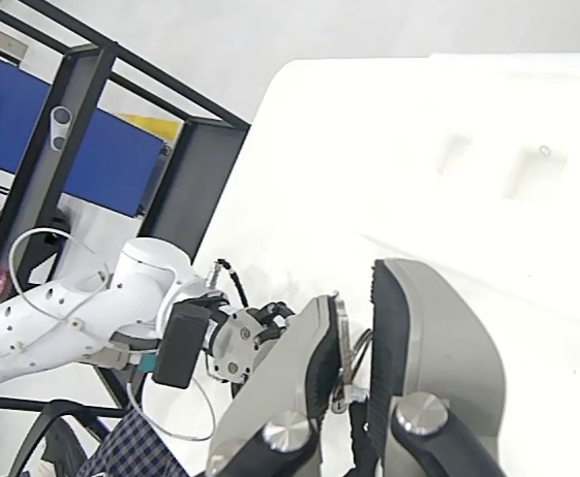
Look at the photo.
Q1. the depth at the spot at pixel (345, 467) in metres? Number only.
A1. 0.47

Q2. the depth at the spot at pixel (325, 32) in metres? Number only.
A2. 1.86

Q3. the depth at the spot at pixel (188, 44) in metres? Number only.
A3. 2.76

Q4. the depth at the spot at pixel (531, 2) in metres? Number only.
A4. 1.23

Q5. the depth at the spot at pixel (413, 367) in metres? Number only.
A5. 0.09

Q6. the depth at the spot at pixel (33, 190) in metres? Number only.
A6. 1.22

